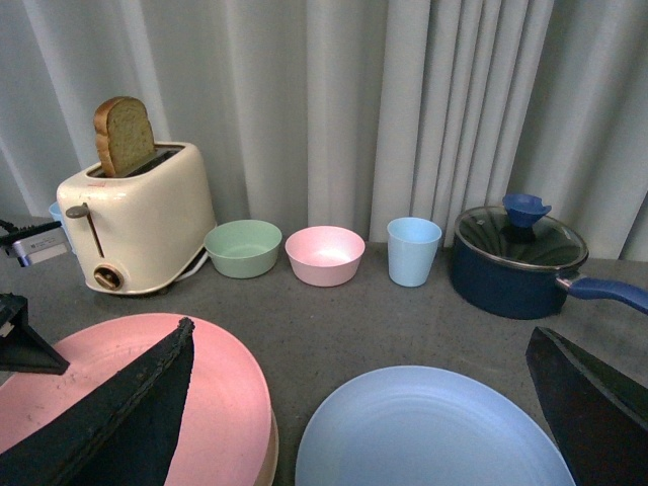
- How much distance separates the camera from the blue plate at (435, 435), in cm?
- 37 centimeters.
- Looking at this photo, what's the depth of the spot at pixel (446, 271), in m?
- 0.61 meters.
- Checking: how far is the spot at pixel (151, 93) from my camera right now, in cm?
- 60 centimeters.
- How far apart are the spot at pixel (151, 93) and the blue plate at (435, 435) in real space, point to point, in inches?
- 23 inches.
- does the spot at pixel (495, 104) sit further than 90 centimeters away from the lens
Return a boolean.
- False
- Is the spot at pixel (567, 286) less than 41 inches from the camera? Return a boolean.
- True
